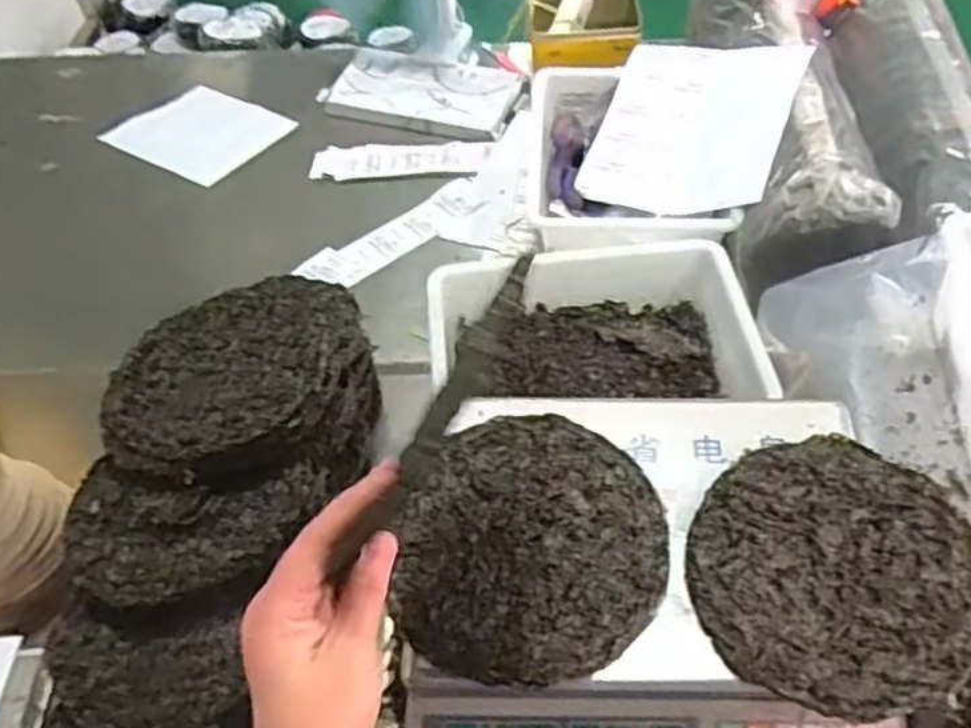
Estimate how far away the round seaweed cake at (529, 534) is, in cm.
57.3
